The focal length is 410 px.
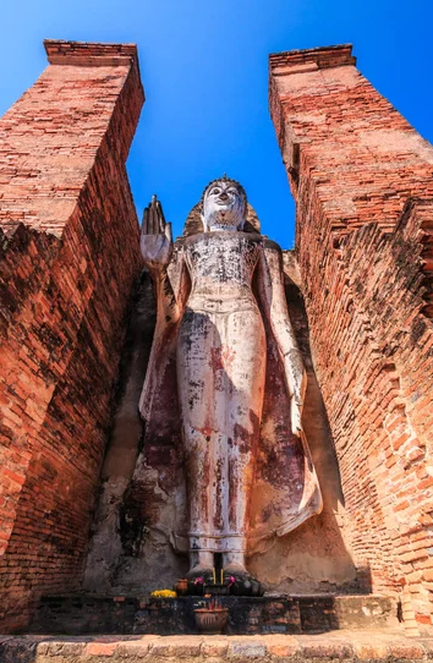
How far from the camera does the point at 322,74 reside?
24.8 ft

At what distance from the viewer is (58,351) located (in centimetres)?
416

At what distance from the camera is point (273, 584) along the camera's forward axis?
4.35m

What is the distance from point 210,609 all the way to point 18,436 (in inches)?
79.9

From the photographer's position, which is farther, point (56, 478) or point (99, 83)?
point (99, 83)

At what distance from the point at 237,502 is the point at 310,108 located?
242 inches

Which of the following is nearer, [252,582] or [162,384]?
[252,582]

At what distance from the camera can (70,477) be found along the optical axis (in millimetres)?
4611

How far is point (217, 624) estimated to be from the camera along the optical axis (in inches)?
118

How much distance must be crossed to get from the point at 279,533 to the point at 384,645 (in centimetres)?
221

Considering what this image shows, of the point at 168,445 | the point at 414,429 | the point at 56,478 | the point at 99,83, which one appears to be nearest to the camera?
the point at 414,429

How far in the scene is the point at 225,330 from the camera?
5429mm

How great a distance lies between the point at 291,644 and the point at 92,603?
2.07 meters

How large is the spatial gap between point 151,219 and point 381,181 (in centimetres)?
300

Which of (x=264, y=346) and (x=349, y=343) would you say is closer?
(x=349, y=343)

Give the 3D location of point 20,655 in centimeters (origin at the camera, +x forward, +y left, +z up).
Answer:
(239, 112, -185)

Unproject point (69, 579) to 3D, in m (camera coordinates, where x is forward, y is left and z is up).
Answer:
(4.45, 1.57, -2.64)

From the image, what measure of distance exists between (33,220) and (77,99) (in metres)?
3.14

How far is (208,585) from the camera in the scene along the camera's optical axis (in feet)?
11.7

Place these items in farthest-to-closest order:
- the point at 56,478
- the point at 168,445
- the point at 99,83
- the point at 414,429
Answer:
the point at 99,83, the point at 168,445, the point at 56,478, the point at 414,429

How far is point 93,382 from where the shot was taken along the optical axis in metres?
5.29

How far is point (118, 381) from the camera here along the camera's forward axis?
239 inches

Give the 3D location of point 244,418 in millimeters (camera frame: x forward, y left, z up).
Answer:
(4895, -327, -1038)
